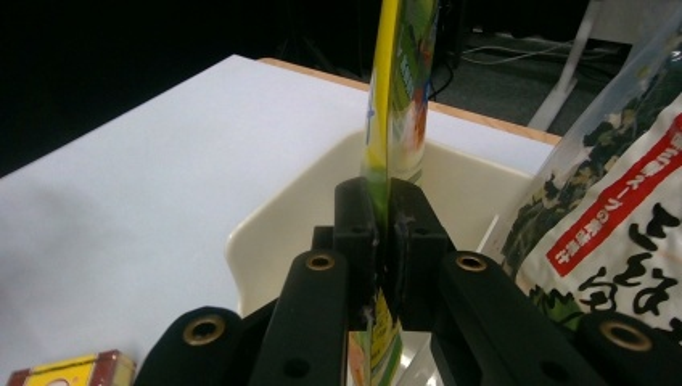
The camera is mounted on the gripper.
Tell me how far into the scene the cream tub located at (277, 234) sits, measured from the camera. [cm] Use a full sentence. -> The image puts the cream tub located at (277, 234) at a depth of 18.9 cm.
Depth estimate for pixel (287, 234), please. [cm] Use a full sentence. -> The camera is separated from pixel (287, 234) by 19.5 cm.
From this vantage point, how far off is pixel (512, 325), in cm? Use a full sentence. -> The depth of pixel (512, 325) is 5.5 cm.
